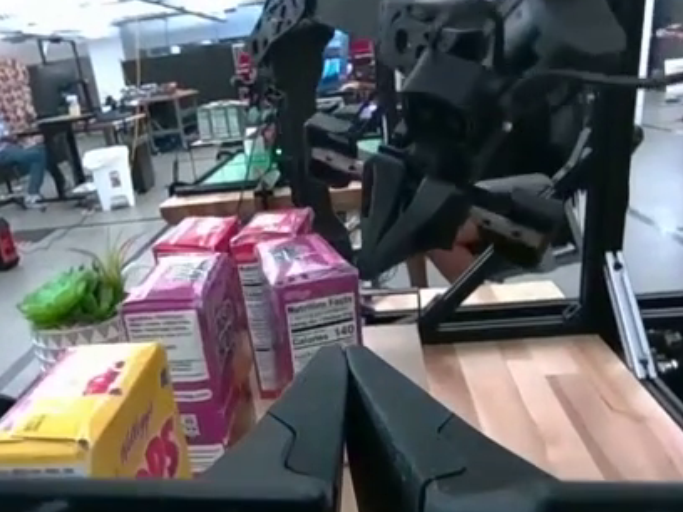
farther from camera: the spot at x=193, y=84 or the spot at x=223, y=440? the spot at x=193, y=84
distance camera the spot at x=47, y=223 5.15 meters
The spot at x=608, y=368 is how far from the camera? 0.65 meters
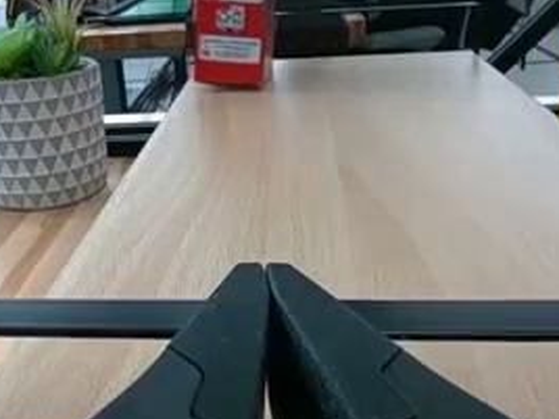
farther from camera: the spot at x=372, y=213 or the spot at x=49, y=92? the spot at x=49, y=92
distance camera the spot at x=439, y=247 0.21 meters
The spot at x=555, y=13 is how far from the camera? 0.72 meters
